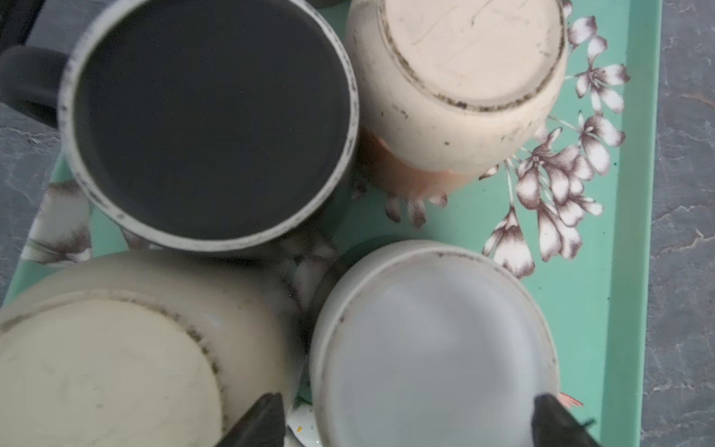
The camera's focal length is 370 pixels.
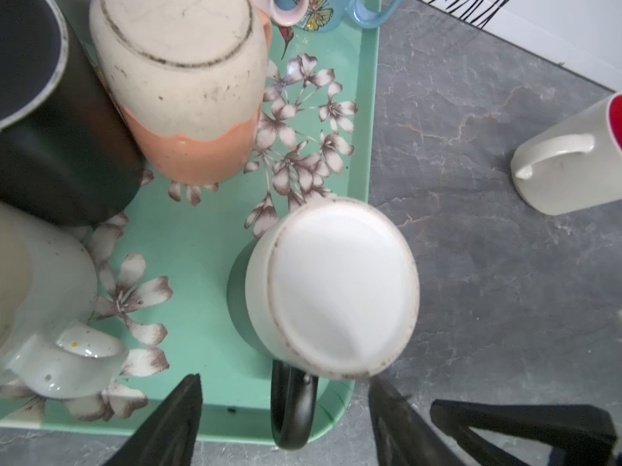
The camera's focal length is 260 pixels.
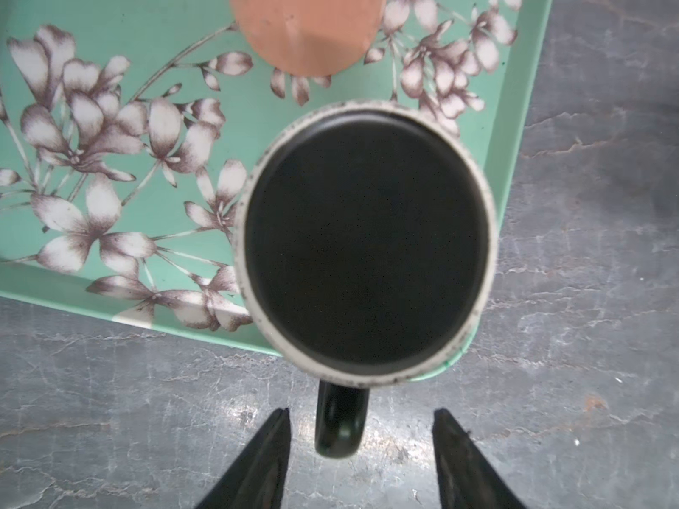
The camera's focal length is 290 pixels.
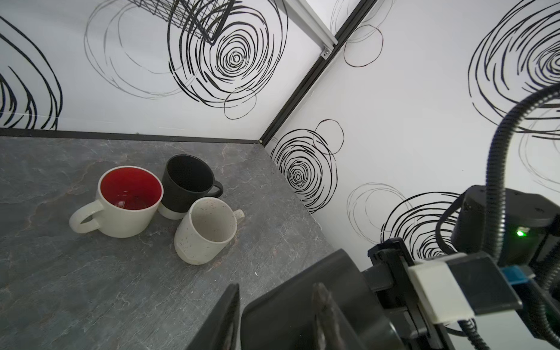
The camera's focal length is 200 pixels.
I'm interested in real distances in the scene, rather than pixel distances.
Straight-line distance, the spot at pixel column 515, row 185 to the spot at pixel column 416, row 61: 379 millimeters.
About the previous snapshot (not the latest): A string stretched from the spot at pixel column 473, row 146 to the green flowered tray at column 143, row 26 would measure 206 millimeters.
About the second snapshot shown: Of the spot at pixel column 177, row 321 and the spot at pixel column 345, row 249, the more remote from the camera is the spot at pixel column 177, row 321.
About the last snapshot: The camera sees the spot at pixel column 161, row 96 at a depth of 477 millimeters.
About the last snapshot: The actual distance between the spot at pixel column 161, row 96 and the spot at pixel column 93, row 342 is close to 439 millimeters.
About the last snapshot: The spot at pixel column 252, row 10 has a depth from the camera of 466 millimeters.
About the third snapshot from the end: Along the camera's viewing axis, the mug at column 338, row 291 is 103 millimeters out.
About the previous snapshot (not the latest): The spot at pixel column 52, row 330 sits 177 millimeters from the camera.
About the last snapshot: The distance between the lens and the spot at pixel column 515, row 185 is 497 millimeters.
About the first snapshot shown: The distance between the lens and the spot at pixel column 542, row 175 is 213 millimeters.
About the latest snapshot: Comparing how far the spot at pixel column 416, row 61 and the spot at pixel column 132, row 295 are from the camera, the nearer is the spot at pixel column 132, row 295.
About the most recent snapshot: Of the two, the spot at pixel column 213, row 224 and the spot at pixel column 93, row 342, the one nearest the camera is the spot at pixel column 93, row 342.
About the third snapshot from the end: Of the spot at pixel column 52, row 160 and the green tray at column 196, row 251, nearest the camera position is the spot at pixel column 52, row 160.
